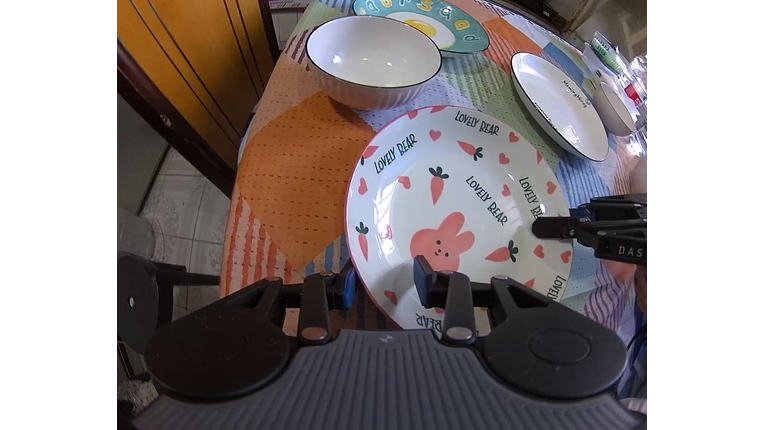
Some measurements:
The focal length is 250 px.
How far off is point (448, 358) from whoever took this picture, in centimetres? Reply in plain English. It's about 5.1 cm away.
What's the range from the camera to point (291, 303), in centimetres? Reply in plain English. 8.9 cm.
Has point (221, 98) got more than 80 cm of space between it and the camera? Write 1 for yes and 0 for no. 0
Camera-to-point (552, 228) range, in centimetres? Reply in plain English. About 16.9 cm from the camera.
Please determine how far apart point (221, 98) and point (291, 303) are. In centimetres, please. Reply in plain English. I get 45.4 cm.
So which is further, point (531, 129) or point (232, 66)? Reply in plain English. Point (232, 66) lies farther out.
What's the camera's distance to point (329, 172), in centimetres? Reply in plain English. 19.1 cm.
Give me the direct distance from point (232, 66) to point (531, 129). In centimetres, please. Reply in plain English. Around 52.9 cm, point to point.
